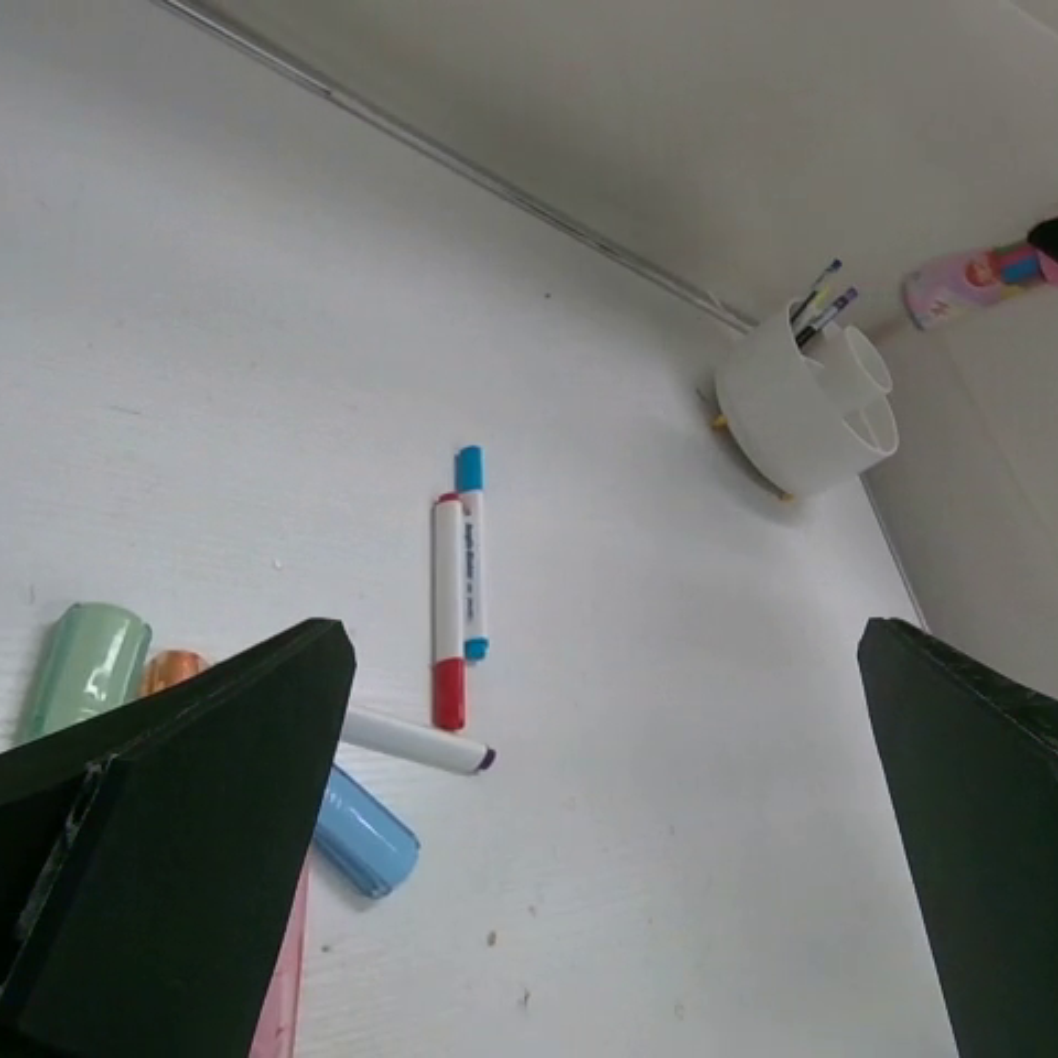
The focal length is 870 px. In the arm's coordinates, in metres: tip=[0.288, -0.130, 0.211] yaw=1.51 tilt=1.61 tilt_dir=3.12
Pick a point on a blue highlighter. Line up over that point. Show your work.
Blue highlighter: at (362, 838)
Spot straight below the gripper: (155, 923)
Gap right in the image ≈ 0.055 m
Gap up in the image ≈ 0.038 m
Image right, in the arm's axes = (cos(yaw), sin(yaw)) = (cos(1.51), sin(1.51)) = (0.061, 0.998)
Image up, in the arm's axes = (-sin(yaw), cos(yaw)) = (-0.998, 0.061)
Move = gap right · image right + gap up · image up = 0.055 · (0.061, 0.998) + 0.038 · (-0.998, 0.061) = (-0.035, 0.057) m
Goal = tip + move = (0.288, -0.130) + (-0.035, 0.057) = (0.253, -0.073) m
Distance to move = √((-0.035)² + 0.057²) = 0.067 m
Lined up already (within 0.02 m)? 0.067 ≥ 0.02, so no
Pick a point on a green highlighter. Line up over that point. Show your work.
Green highlighter: at (98, 644)
Spot straight below the gripper: (155, 923)
Gap right in the image ≈ -0.050 m
Gap up in the image ≈ 0.068 m
Image right, in the arm's axes = (cos(yaw), sin(yaw)) = (cos(1.51), sin(1.51)) = (0.061, 0.998)
Image up, in the arm's axes = (-sin(yaw), cos(yaw)) = (-0.998, 0.061)
Move = gap right · image right + gap up · image up = -0.050 · (0.061, 0.998) + 0.068 · (-0.998, 0.061) = (-0.071, -0.046) m
Goal = tip + move = (0.288, -0.130) + (-0.071, -0.046) = (0.217, -0.176) m
Distance to move = √((-0.071)² + (-0.046)²) = 0.085 m
Lined up already (within 0.02 m)? 0.085 ≥ 0.02, so no
